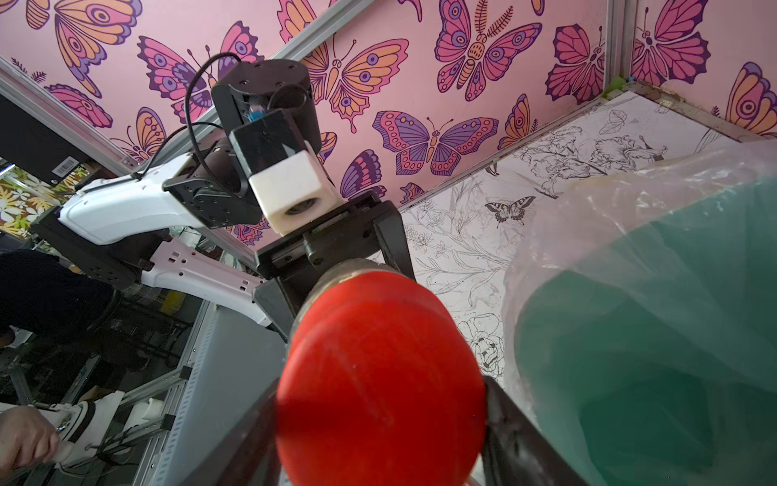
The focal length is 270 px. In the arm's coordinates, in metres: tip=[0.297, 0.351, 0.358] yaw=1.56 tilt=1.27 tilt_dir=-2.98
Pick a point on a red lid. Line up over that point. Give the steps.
Red lid: pixel (378, 379)
Where the gripper would land: (383, 394)
Error right in the picture: about 0.011 m
Error up in the picture: about -0.003 m
Picture right, in the arm's axes = (cos(yaw), sin(yaw)) = (cos(1.56), sin(1.56)) = (0.011, 1.000)
Picture up, in the arm's axes = (-sin(yaw), cos(yaw)) = (-1.000, 0.011)
Move = error right * picture right + error up * picture up = 0.011 * (0.011, 1.000) + (-0.003) * (-1.000, 0.011) = (0.003, 0.011) m
New position = tip + move = (0.297, 0.351) + (0.003, 0.011) = (0.300, 0.362) m
Distance to move = sqrt(0.003^2 + 0.011^2) = 0.011 m
Lined up already (within 0.02 m)? 0.011 < 0.02, so yes
